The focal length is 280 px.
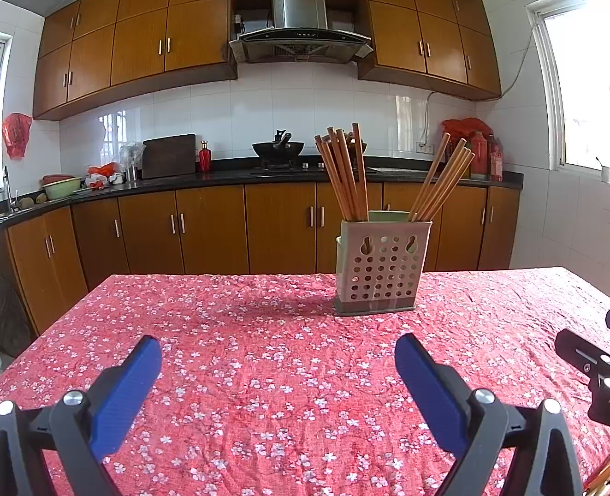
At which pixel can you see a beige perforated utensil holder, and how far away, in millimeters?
(381, 267), 396 millimeters

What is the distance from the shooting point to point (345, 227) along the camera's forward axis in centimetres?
36.8

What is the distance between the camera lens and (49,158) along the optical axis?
1536 mm

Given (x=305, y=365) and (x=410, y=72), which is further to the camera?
(x=410, y=72)

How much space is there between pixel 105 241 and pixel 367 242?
1.668 meters

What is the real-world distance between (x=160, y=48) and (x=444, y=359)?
6.626 ft

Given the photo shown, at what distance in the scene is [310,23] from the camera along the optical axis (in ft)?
4.645

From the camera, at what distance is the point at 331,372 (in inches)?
11.63

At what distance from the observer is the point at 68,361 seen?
0.251m

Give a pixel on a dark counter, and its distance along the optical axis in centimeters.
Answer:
(234, 175), 152.3 centimeters

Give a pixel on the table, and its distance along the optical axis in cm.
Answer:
(234, 420), 22.3 cm

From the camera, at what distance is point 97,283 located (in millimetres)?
1499

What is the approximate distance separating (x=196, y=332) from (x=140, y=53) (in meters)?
1.879

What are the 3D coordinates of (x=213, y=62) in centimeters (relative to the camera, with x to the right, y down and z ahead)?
(-52.0, -112.3, 137.7)

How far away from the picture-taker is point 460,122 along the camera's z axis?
1.890m

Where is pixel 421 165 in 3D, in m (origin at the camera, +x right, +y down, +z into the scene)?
(0.936, -0.656, 2.070)

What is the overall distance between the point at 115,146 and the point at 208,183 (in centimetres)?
113.3

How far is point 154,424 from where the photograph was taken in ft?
0.660

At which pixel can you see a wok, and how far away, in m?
(278,147), 1.532 m

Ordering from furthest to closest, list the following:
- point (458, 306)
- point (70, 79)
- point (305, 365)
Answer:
point (70, 79), point (458, 306), point (305, 365)

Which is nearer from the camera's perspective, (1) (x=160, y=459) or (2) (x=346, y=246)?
(1) (x=160, y=459)
